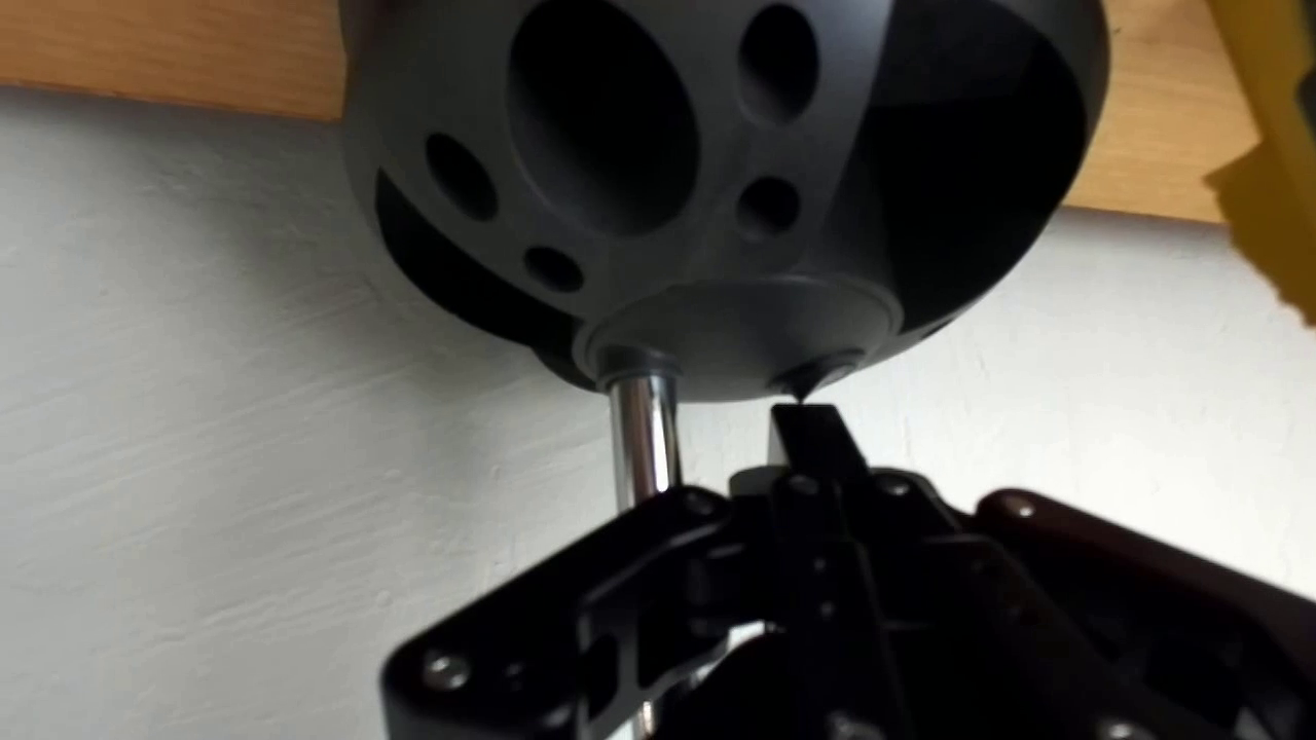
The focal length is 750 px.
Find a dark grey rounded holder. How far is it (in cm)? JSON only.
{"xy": [715, 191], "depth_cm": 11.9}
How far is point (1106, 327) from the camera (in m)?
0.309
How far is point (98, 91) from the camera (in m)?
0.198
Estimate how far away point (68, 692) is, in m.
0.184
